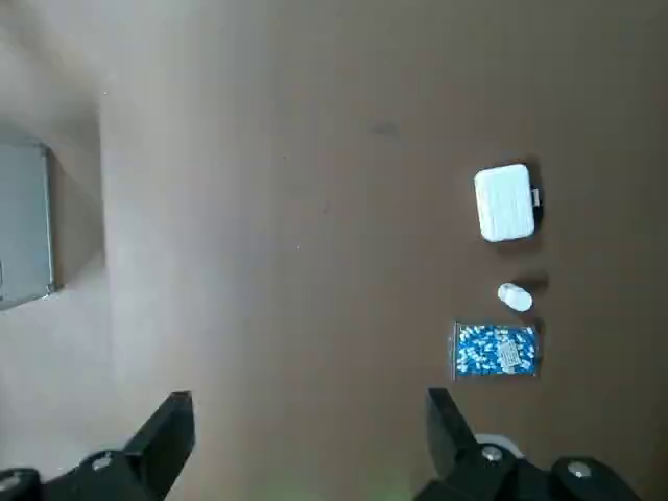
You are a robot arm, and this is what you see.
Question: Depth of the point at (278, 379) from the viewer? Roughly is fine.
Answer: The point at (278, 379) has a depth from the camera of 0.68 m.

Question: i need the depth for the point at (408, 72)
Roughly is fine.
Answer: Along the camera's viewing axis, the point at (408, 72) is 0.60 m out.

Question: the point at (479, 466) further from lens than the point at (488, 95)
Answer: no

